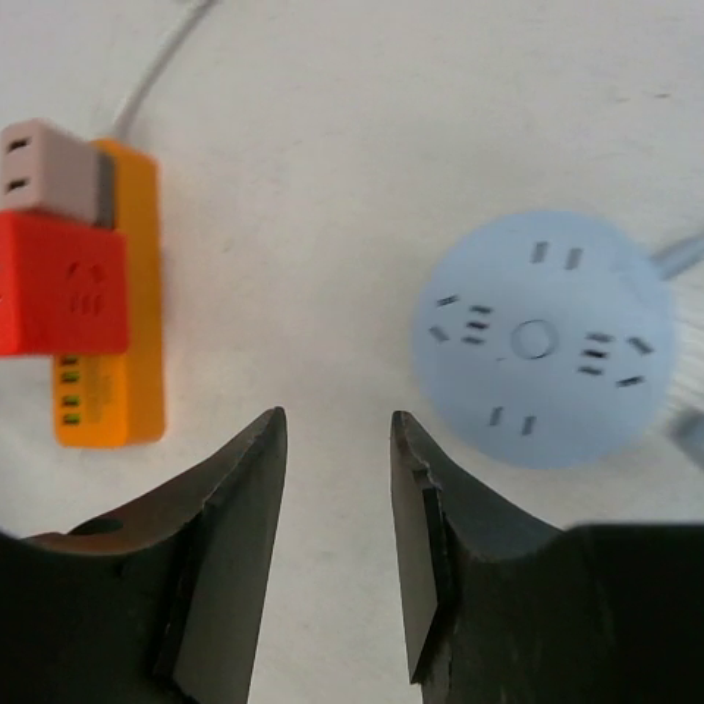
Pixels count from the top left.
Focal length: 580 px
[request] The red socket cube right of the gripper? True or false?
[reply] false
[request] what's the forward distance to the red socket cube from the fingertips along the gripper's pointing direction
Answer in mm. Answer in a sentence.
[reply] The approach depth from the fingertips to the red socket cube is about 86 mm.
